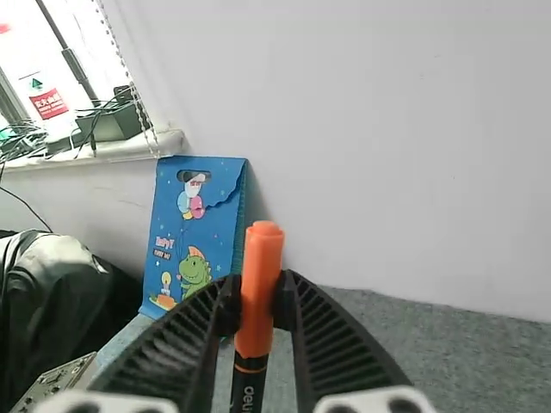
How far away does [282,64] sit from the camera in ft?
1.41

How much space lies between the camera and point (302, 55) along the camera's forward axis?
1.348 feet

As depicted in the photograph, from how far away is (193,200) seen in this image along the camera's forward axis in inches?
22.86

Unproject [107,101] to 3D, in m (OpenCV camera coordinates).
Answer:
(-0.365, -0.219, 0.805)

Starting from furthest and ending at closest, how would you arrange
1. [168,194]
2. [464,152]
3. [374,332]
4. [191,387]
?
[168,194]
[374,332]
[464,152]
[191,387]

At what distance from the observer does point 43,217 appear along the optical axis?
1.06 metres

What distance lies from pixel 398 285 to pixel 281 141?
0.24 meters

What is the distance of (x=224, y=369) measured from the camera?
0.51 meters

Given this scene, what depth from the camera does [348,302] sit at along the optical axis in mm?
544

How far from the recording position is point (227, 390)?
0.48 m

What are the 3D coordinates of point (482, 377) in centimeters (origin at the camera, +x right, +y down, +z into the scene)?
(20.1, 17.3, 39.5)

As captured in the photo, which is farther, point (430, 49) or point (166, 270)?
point (166, 270)

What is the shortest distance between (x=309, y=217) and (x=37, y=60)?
2.533 ft

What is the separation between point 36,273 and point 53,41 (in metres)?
0.47

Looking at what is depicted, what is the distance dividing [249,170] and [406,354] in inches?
12.09

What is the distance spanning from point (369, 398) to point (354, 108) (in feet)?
1.22

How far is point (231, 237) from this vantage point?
1.762 ft

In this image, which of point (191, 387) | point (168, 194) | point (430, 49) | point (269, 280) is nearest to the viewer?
point (191, 387)

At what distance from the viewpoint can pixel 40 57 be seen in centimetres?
86.7

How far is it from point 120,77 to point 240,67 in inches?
15.91

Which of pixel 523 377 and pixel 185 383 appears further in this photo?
pixel 523 377

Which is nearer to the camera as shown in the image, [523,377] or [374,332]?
[523,377]

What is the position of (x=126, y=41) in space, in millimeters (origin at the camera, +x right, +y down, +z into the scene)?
(-216, -228, 536)
